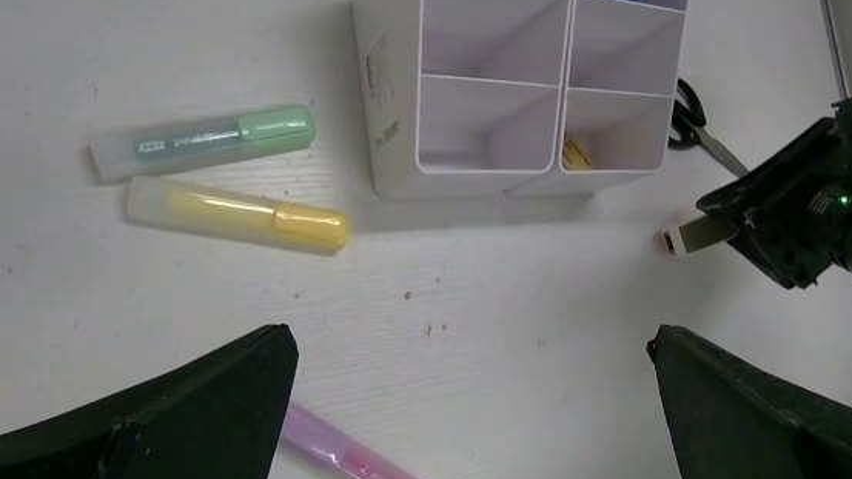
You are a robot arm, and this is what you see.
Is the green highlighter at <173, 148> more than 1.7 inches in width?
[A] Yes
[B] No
B

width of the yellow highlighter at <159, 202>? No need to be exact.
1 inch

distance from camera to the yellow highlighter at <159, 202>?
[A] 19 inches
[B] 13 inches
B

